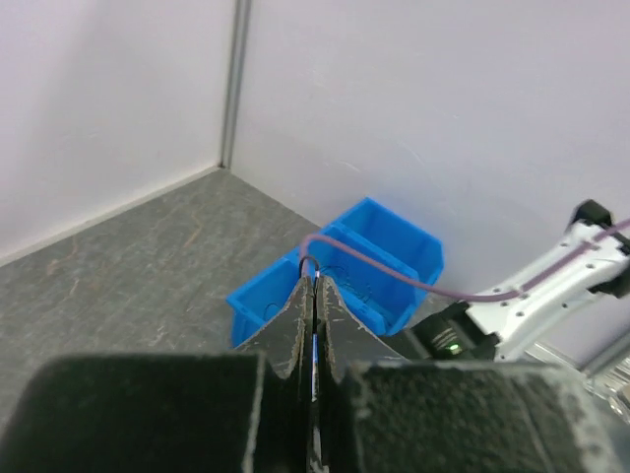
1. Find the depth of the point at (50, 147). I need it in centimeters. Answer in JSON.
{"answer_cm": 66.3}
2. Find the depth of the point at (163, 212). I need it in centimeters. Answer in JSON.
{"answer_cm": 86.6}
3. Find the depth of the point at (47, 172). I need it in centimeters. Answer in JSON.
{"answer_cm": 68.1}
4. Find the depth of the point at (61, 207). I need it in centimeters. Answer in JSON.
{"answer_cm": 73.7}
5. Find the depth of the point at (277, 284). I need it in centimeters. Answer in JSON.
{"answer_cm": 69.9}
6. Find the depth of the point at (410, 299). I need it in centimeters. Answer in JSON.
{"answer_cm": 76.4}
7. Estimate how far the point at (50, 147) lies from the point at (61, 207) in the physical scene. I need it in centimeters. Answer in JSON.
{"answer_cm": 12.7}
